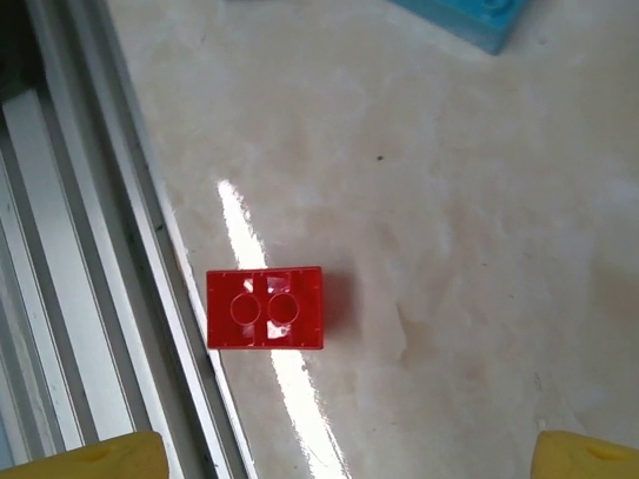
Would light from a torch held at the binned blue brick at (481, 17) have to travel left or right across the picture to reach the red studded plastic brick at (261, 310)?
left

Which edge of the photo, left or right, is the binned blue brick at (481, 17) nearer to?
right

